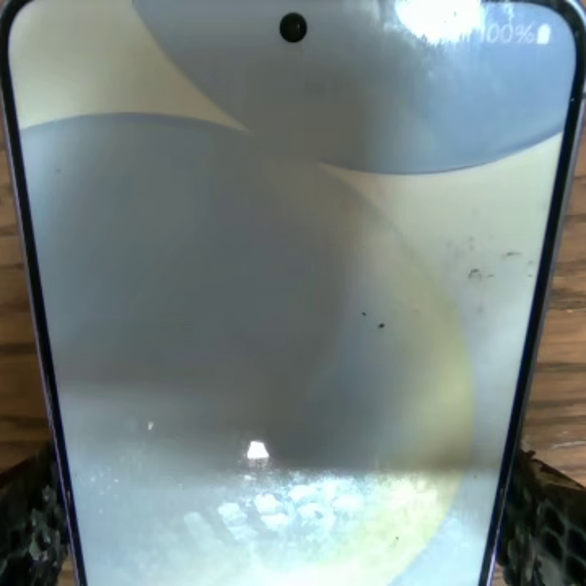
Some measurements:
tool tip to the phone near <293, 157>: 5.8 cm
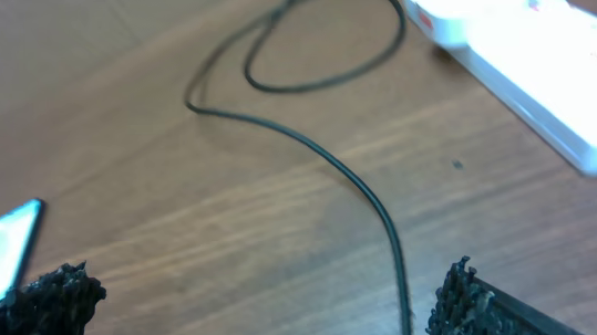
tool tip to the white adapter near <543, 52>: 21.0 cm
